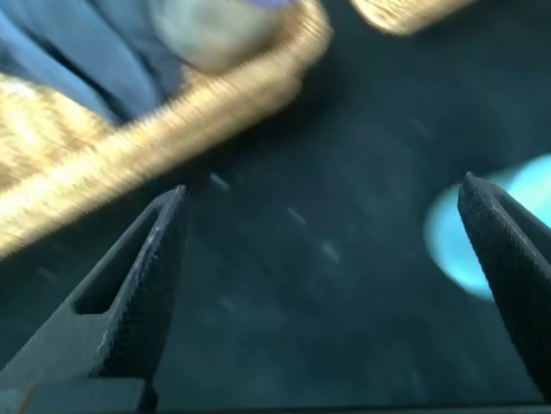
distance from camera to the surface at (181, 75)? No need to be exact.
0.24m
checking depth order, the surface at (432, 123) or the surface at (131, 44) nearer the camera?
the surface at (131, 44)
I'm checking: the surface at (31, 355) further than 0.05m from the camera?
yes
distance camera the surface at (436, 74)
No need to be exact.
0.28m
